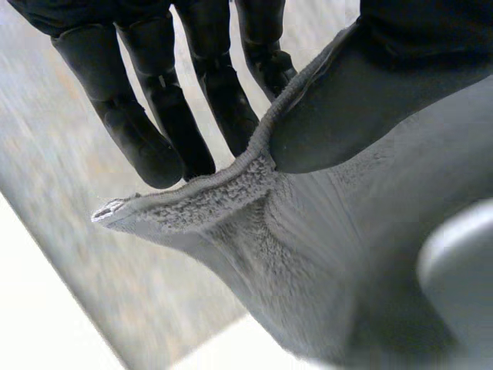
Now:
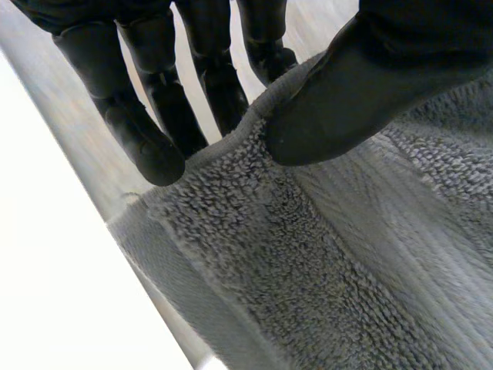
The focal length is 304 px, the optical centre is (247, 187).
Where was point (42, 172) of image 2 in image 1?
out of view
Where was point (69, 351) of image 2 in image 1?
out of view
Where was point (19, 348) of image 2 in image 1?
out of view
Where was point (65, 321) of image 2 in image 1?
out of view
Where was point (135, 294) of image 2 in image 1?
[68, 311]
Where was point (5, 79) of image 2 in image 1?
out of view
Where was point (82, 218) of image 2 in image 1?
[0, 230]
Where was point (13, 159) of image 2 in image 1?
out of view
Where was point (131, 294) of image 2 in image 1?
[63, 311]
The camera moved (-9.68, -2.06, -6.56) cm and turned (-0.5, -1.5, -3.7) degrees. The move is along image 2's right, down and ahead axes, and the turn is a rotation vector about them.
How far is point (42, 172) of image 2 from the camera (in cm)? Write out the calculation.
Same point in image 1: out of view, so can't triangulate
Depth by eye ~ 61.5 cm
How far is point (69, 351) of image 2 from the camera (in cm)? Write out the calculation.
Same point in image 1: out of view, so can't triangulate
Depth by eye ~ 57.4 cm
